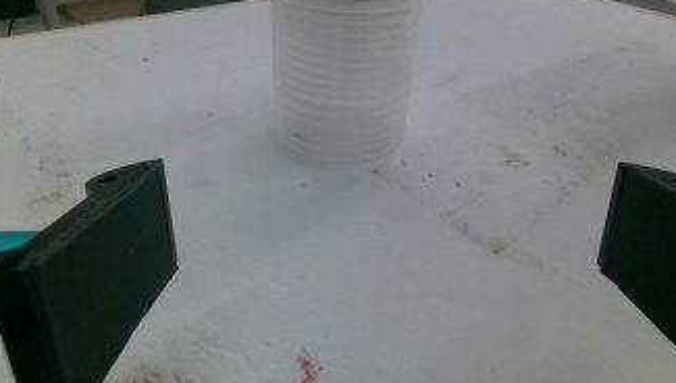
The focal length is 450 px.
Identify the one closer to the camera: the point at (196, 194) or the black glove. no black glove in this image
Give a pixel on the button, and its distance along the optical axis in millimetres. not in this picture
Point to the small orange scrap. (306, 371)
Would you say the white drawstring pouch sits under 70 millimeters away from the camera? not in view
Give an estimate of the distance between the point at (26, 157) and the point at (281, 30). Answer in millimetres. approx. 141 millimeters
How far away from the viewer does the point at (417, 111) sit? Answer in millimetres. approx. 280 millimeters
